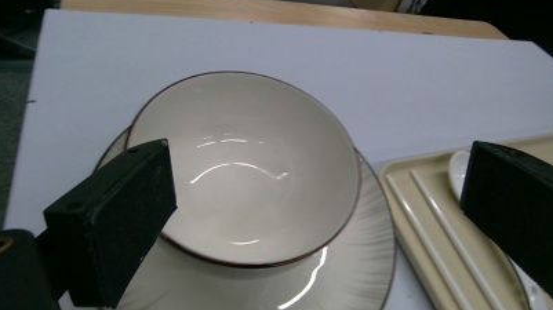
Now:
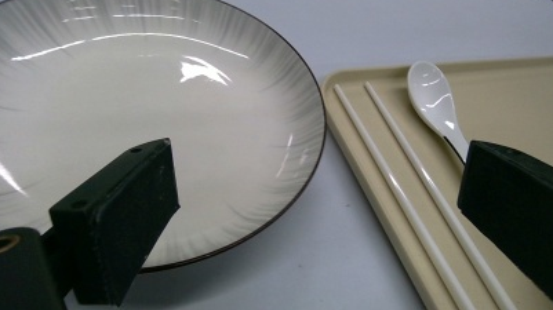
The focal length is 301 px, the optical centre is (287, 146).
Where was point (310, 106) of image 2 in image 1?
[377, 206]
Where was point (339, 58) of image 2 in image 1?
[386, 142]
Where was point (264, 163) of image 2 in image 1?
[337, 255]
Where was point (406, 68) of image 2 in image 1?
[448, 154]
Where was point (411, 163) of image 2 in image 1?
[456, 249]
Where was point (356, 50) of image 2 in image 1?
[399, 132]
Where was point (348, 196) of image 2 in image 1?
[407, 284]
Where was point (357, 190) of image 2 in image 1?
[414, 279]
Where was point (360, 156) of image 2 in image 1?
[414, 244]
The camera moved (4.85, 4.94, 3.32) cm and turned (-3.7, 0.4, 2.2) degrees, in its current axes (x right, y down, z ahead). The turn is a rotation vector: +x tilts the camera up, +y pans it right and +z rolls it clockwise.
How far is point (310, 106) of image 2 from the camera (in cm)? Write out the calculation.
Same point in image 1: (377, 206)
Lens distortion: small
With the camera's turn undone = (377, 206) rotated by (3.7, -0.4, -2.2) degrees = (376, 183)
Shift in y = 183 - 106 = 77 px
Pixels from centre = 183 - 146 = 37 px
Depth = (focal length × move down - pixels from centre × move ahead) / shift = (301 × 4.94 - 37 × 3.32) / 77 = (1486.94 - 122.84) / 77 = 1364.1 / 77 = 17.7 cm
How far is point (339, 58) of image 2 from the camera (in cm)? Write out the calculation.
Same point in image 1: (386, 142)
Lens distortion: small
With the camera's turn undone = (386, 142) rotated by (3.7, -0.4, -2.2) degrees = (383, 119)
Shift in y = 119 - 58 = 61 px
Pixels from centre = 119 - 146 = -27 px
Depth = (focal length × move down - pixels from centre × move ahead) / shift = (301 × 4.94 - (-27) × 3.32) / 61 = (1486.94 - (-89.64)) / 61 = 1576.58 / 61 = 25.8 cm
